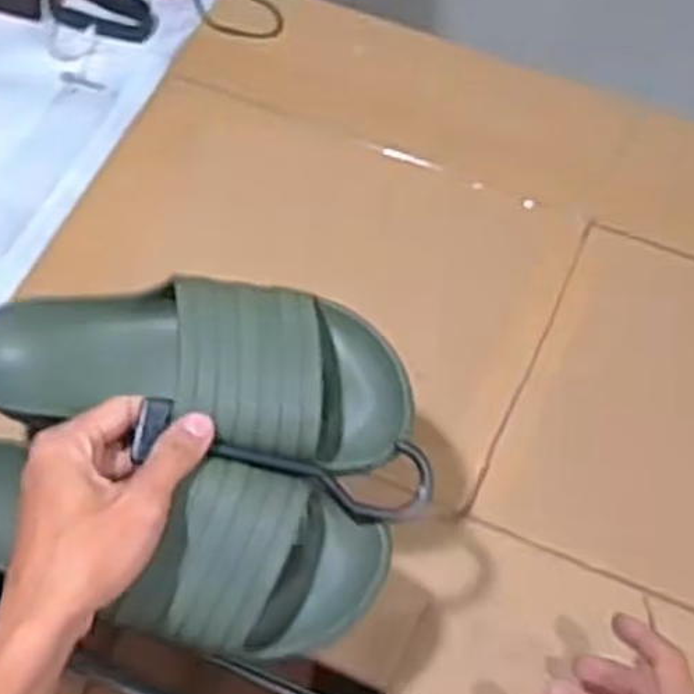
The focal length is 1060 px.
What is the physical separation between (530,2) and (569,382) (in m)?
1.36

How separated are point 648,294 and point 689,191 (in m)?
0.10

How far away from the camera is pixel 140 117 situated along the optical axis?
2.857ft

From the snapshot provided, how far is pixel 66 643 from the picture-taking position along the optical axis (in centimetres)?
47.6

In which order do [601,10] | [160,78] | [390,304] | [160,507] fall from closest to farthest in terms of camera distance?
[160,507], [390,304], [160,78], [601,10]

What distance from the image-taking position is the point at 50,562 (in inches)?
18.71

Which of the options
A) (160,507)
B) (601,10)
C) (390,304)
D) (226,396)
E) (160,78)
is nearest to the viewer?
(160,507)

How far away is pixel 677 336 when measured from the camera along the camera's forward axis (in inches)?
34.40

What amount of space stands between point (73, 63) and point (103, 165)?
10.8 cm

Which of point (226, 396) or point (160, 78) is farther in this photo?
point (160, 78)

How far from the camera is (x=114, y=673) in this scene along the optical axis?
1335 mm

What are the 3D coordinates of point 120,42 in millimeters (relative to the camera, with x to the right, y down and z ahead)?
(-188, -249, 903)

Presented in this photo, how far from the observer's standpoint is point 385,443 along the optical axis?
1.888ft

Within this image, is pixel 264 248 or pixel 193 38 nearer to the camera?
pixel 264 248

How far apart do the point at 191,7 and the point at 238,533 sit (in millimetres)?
535

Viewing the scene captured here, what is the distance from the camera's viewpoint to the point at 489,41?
84.80 inches

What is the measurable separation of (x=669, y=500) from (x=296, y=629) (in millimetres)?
439

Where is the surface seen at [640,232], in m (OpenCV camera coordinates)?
(0.213, -0.082, 0.803)

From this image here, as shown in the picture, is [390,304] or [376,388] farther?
[390,304]

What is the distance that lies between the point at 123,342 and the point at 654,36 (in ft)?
5.47

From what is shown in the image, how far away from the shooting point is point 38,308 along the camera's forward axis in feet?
2.07

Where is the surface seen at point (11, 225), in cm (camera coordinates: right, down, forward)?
(-25.7, -9.2, 81.7)

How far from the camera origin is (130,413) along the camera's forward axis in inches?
21.64
